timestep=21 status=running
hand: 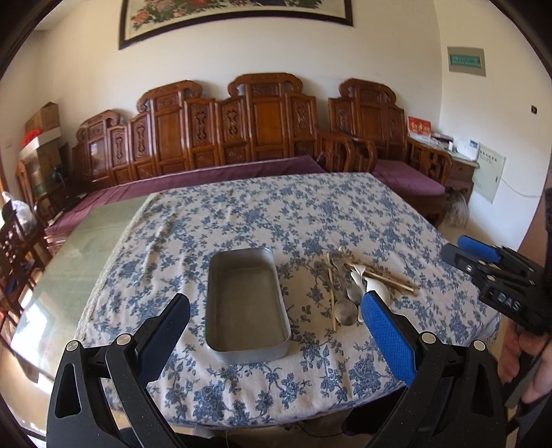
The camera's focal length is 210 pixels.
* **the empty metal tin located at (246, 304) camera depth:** 37.0 centimeters
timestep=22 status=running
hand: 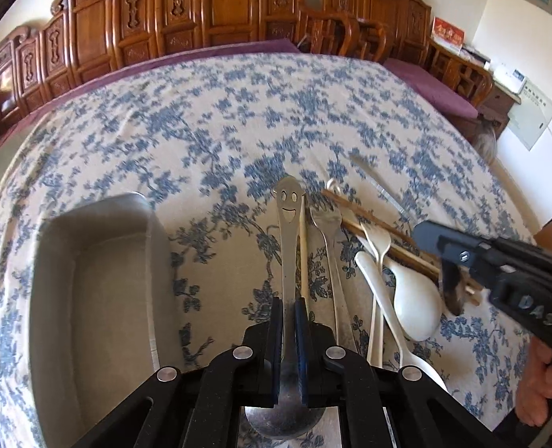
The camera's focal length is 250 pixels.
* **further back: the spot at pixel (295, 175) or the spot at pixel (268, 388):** the spot at pixel (295, 175)
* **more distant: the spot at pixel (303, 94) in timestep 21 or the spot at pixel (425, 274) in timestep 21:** the spot at pixel (303, 94) in timestep 21
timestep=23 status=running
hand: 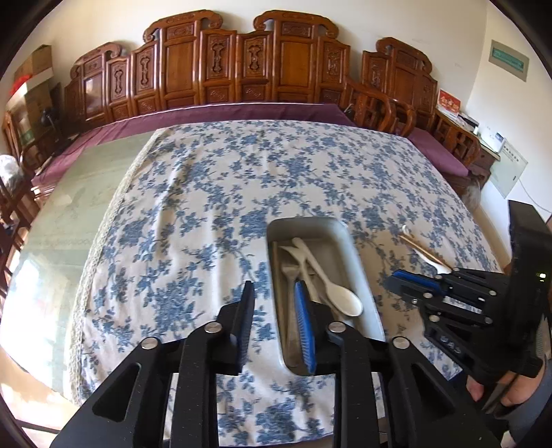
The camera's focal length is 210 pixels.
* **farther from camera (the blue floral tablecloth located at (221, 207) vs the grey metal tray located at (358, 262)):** the blue floral tablecloth
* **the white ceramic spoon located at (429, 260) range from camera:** 32.9 centimeters
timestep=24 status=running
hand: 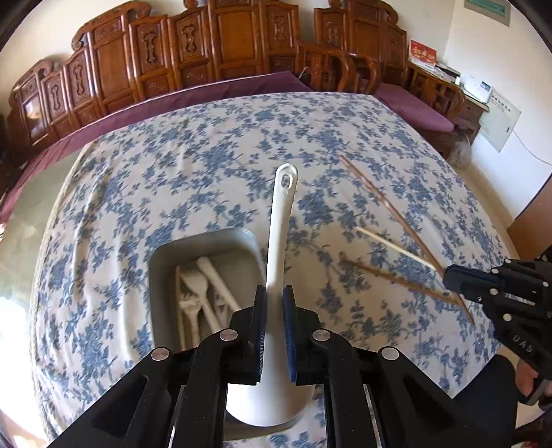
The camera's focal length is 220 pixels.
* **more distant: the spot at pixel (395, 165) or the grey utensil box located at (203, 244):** the spot at pixel (395, 165)
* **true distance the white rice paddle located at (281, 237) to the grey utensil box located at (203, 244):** 15.1 centimeters
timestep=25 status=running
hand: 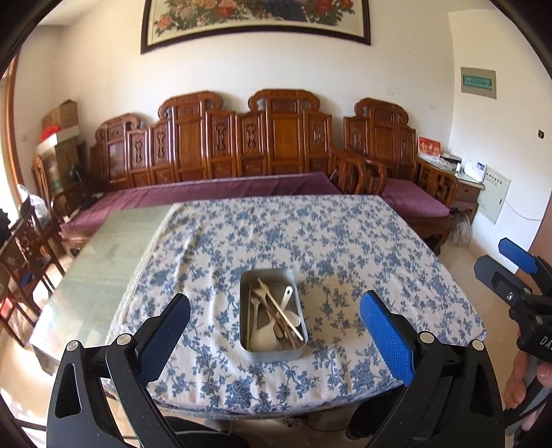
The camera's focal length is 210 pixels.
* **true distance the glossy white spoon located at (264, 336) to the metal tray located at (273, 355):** 4.9 centimeters
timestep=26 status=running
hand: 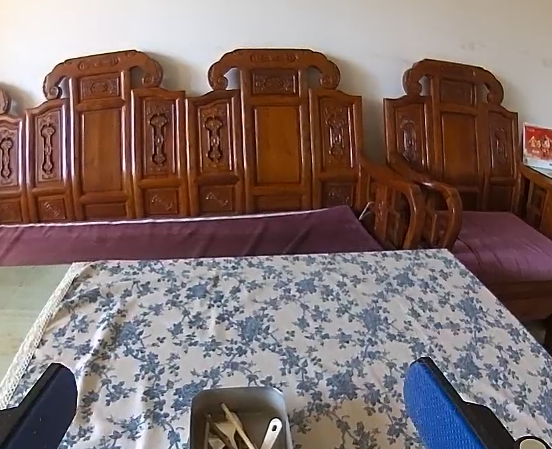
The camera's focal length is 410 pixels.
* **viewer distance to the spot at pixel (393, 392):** 57.6 centimeters
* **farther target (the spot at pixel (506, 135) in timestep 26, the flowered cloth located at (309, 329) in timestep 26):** the spot at pixel (506, 135) in timestep 26
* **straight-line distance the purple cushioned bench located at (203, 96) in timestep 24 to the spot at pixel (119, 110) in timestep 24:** 54.1 centimeters
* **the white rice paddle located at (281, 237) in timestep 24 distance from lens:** 12.2 centimeters
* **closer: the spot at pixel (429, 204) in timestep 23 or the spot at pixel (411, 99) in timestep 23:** the spot at pixel (429, 204) in timestep 23
